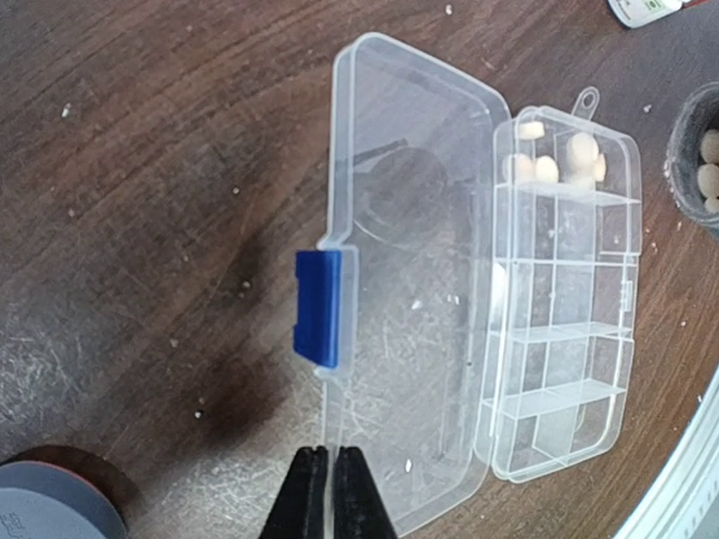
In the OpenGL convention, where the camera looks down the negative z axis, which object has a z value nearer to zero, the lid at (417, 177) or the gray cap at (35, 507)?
The gray cap

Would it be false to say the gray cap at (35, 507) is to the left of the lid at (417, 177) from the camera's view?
No

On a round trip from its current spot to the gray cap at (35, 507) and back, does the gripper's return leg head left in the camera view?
No

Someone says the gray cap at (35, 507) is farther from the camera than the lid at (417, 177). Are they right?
No

